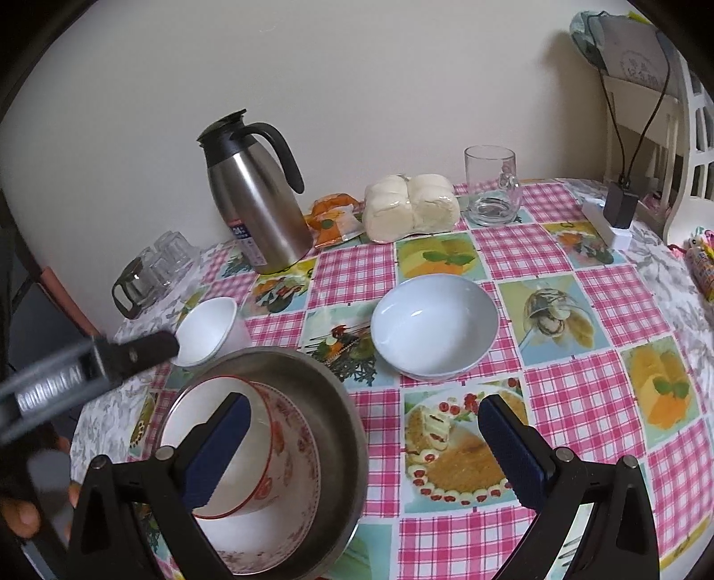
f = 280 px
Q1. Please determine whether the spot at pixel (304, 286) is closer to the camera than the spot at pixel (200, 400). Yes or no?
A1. No

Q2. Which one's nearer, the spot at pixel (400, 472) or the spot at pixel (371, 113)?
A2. The spot at pixel (400, 472)

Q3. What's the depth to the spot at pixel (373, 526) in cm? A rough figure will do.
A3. 18 cm

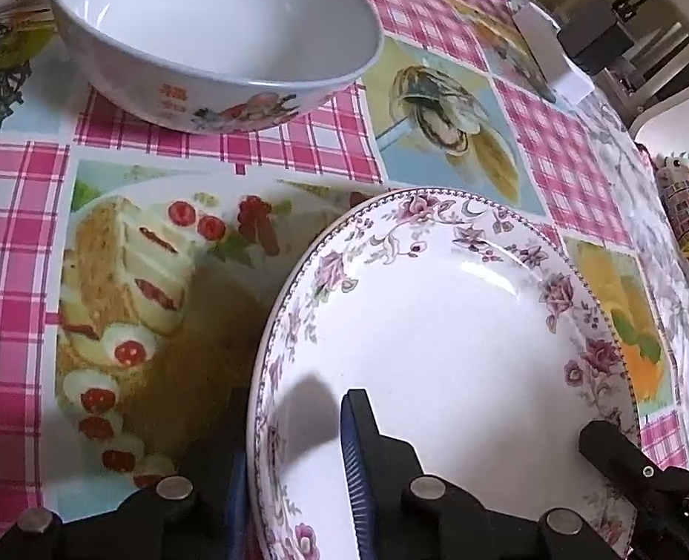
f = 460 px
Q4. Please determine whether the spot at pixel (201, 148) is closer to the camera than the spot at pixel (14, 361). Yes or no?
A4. No

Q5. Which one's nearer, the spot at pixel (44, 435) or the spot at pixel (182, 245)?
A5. The spot at pixel (44, 435)

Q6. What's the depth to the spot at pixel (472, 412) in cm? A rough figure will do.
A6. 16 cm

